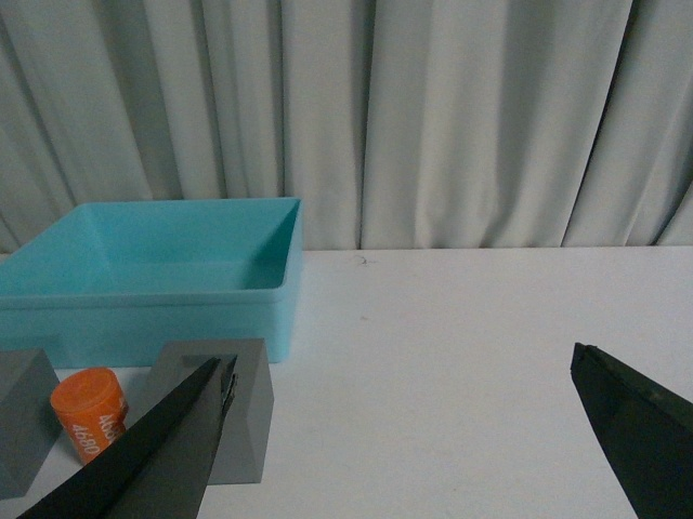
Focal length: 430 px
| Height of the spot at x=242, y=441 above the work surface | 59 mm |
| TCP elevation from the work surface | 271 mm |
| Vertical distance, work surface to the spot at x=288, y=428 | 0 mm |
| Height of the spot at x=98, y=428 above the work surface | 60 mm |
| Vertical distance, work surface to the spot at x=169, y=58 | 291 mm |
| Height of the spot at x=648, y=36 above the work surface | 308 mm |
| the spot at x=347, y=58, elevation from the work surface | 286 mm |
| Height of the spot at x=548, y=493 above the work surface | 0 mm |
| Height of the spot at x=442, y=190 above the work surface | 100 mm |
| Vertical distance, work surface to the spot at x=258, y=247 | 29 mm |
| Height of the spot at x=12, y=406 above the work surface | 71 mm |
